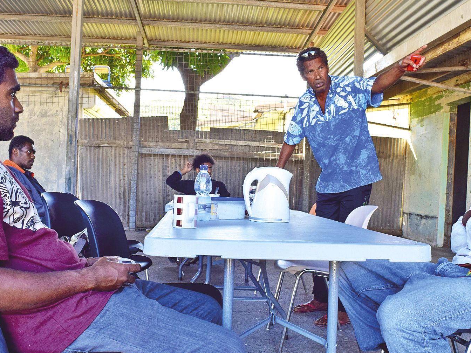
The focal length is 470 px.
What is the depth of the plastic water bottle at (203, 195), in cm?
321.9
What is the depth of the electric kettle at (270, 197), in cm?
206.4
